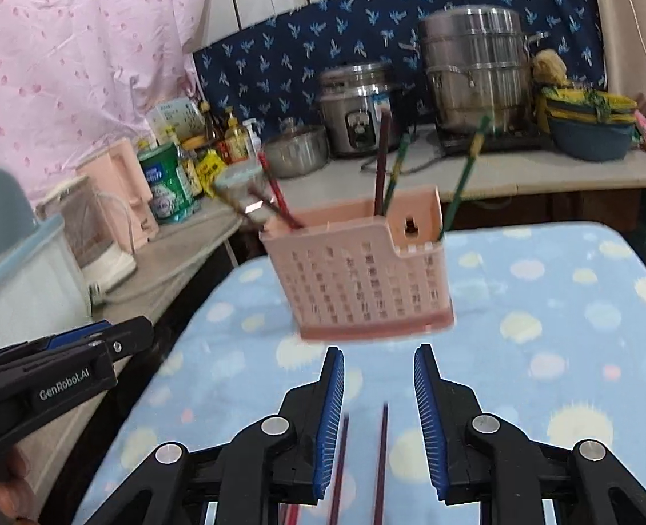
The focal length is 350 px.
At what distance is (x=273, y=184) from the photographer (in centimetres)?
40.3

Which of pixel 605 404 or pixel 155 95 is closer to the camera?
pixel 605 404

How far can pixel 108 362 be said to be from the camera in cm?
11.9

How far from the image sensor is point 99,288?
0.55m

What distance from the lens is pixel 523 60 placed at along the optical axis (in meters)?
0.64

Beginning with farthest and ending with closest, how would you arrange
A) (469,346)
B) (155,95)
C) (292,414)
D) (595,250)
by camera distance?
(155,95), (595,250), (469,346), (292,414)

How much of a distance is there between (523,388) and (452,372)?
73 millimetres

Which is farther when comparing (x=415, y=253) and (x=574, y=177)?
(x=574, y=177)

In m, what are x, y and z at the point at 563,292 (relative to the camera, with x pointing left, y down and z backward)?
(-0.285, 0.035, -0.351)

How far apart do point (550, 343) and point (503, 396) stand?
8.2 centimetres

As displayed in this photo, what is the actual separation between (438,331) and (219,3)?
142.8cm

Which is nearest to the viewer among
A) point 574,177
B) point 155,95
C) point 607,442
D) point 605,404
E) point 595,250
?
point 607,442

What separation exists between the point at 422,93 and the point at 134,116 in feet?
3.11

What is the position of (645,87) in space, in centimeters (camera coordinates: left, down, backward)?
(-97.2, -57.5, -65.1)

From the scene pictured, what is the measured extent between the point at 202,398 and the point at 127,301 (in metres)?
0.25

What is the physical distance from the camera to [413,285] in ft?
1.16

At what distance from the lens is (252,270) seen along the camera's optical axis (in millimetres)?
636

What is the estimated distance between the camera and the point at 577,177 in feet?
1.80

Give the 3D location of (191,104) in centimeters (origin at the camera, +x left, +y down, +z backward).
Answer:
(52.3, -59.9, -120.4)

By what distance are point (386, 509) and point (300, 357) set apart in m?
0.21

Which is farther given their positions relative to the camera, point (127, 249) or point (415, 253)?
point (127, 249)

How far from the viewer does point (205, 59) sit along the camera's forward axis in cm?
113.7

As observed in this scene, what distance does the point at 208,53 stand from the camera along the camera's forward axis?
1.12 m
